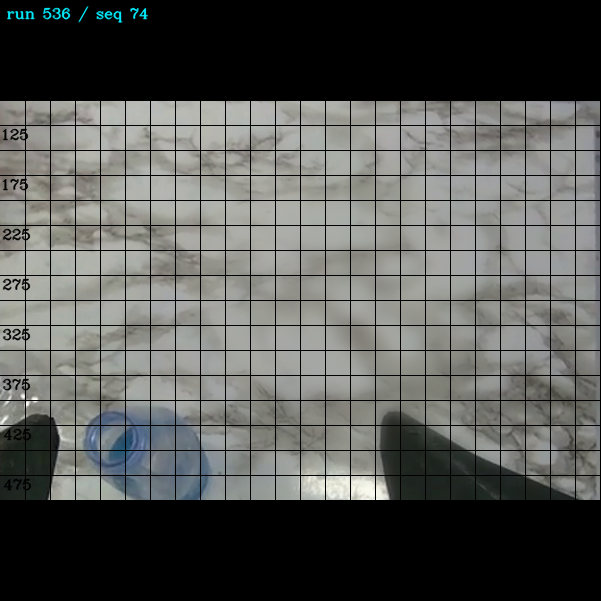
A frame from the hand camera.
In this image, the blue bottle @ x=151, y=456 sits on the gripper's left.
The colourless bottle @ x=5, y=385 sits 10 inches from the gripper's fingertips.
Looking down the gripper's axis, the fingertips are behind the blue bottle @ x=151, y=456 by 3 inches.
